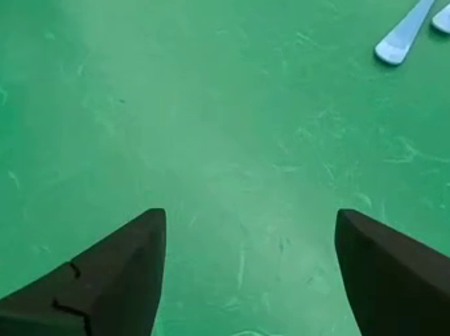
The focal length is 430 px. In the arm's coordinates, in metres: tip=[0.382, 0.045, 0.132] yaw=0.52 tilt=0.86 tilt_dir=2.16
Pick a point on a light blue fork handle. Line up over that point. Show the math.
Light blue fork handle: at (393, 48)
Where the gripper would land: (253, 310)
Error right in the picture ~ 0.102 m
Error up in the picture ~ 0.170 m
Picture right, in the arm's axes = (cos(yaw), sin(yaw)) = (cos(0.52), sin(0.52)) = (0.868, 0.497)
Picture up, in the arm's axes = (-sin(yaw), cos(yaw)) = (-0.497, 0.868)
Move = error right * picture right + error up * picture up = 0.102 * (0.868, 0.497) + 0.170 * (-0.497, 0.868) = (0.004, 0.198) m
Goal = tip + move = (0.382, 0.045) + (0.004, 0.198) = (0.386, 0.243) m
Distance to move = sqrt(0.004**2 + 0.198**2) = 0.198 m
Lined up already (within 0.02 m)? 0.198 >= 0.02, so no
